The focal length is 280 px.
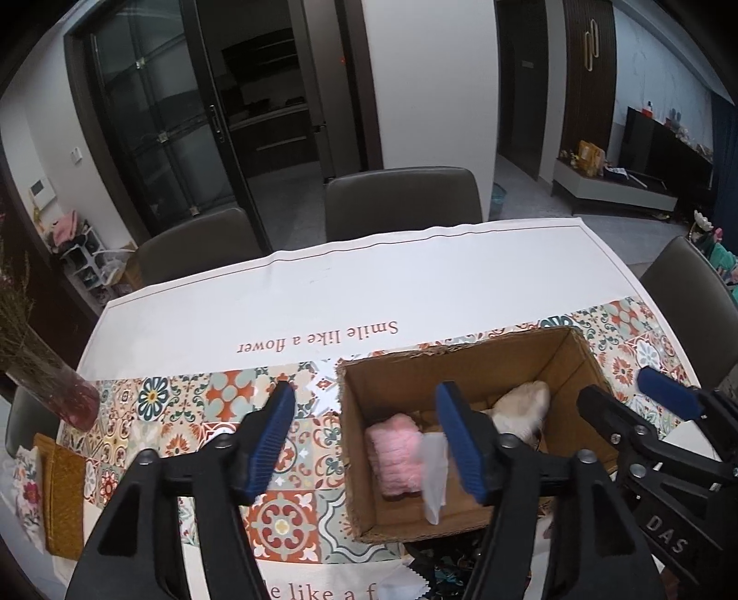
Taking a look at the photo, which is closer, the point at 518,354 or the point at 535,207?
the point at 518,354

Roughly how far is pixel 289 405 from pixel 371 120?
133.0 centimetres

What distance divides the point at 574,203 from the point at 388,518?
8.818 feet

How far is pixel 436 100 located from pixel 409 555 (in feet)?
4.906

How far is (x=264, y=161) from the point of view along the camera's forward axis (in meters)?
2.904

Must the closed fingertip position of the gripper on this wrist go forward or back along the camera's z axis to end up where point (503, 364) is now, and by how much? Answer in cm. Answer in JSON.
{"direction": "forward", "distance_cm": 13.5}

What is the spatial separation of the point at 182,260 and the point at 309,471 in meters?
0.617

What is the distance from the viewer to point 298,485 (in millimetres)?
306

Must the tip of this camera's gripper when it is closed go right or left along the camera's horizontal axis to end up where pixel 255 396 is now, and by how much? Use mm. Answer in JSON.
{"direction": "left", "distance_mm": 168}

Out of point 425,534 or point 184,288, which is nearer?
point 425,534

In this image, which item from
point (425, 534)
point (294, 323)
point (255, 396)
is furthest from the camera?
point (294, 323)

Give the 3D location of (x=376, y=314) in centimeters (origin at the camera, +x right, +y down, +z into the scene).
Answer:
(1.8, 0.0, 47.6)

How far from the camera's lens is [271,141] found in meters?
2.728

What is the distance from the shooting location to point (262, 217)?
225.3 cm

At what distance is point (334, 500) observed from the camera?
0.290m

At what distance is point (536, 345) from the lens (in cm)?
24.6

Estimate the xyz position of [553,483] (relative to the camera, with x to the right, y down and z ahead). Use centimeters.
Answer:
(5.9, 5.3, 6.2)

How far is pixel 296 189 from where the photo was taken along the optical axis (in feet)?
8.426

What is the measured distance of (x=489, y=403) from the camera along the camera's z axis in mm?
332

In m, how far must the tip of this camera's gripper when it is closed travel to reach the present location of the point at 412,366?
0.125

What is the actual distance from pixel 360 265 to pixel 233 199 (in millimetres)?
1281

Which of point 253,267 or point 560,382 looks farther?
point 253,267

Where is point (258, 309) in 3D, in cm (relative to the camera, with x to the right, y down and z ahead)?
(-20.4, -0.8, 51.7)

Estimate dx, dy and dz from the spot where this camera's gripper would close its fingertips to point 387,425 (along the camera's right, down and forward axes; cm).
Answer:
(2.3, 8.1, 14.8)

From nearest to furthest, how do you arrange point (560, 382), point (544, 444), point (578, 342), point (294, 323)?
point (578, 342) < point (560, 382) < point (544, 444) < point (294, 323)

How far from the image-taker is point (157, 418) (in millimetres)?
380

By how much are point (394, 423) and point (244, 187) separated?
1.499m
